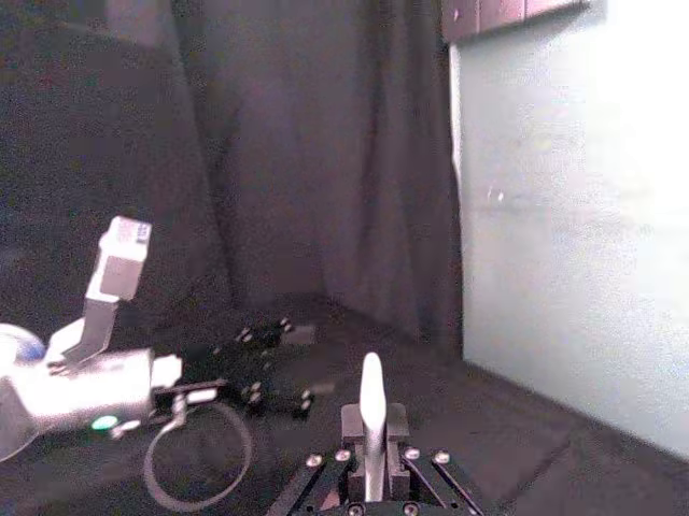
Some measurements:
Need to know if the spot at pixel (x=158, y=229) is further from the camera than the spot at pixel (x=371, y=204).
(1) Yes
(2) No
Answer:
2
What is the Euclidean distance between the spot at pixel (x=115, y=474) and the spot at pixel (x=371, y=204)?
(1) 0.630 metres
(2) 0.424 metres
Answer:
1
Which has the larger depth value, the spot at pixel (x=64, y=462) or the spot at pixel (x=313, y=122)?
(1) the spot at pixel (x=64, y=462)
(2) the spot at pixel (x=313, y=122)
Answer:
2
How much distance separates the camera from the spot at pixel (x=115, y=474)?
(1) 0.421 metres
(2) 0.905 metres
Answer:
1
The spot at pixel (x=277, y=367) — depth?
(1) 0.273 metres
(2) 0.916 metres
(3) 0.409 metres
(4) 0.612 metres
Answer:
4
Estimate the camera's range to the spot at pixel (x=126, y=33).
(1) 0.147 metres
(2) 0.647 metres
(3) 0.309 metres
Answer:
2
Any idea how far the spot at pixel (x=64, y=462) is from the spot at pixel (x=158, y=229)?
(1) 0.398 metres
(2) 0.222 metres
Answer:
1
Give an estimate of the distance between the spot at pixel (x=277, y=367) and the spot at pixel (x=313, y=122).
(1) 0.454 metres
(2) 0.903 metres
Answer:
1
